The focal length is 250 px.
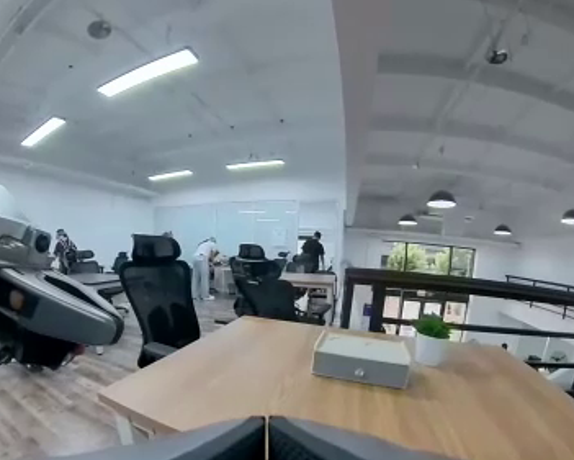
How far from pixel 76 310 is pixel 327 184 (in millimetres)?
5831

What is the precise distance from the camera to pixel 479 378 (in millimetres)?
551

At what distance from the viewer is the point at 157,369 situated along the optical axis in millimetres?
533

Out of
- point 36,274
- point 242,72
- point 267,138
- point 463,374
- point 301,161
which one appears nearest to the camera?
point 36,274

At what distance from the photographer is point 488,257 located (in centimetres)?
538.7

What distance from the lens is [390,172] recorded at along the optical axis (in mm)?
5602

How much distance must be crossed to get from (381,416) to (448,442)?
0.14 meters

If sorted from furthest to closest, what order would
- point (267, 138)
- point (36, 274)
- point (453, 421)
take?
point (267, 138) > point (453, 421) > point (36, 274)

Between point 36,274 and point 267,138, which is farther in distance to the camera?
point 267,138

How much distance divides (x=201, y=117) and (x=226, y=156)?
5.100ft

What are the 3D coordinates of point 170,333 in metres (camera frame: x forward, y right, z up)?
(1.281, -0.698, -0.592)

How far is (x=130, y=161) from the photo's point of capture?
571.3cm

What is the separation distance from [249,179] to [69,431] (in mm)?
5784

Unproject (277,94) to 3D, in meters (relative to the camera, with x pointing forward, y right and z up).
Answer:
(3.786, -0.123, 2.107)

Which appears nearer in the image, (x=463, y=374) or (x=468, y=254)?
(x=463, y=374)

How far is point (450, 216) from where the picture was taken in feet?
18.97

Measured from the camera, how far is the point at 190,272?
162.5 centimetres

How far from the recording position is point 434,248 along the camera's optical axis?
570.0 cm

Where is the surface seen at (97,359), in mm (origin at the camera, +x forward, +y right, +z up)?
(1909, -2011, -1253)

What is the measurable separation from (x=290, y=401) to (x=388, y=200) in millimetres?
6220

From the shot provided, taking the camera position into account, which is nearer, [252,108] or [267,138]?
[252,108]

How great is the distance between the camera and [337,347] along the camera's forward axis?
0.61m

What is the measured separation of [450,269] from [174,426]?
268.13 inches
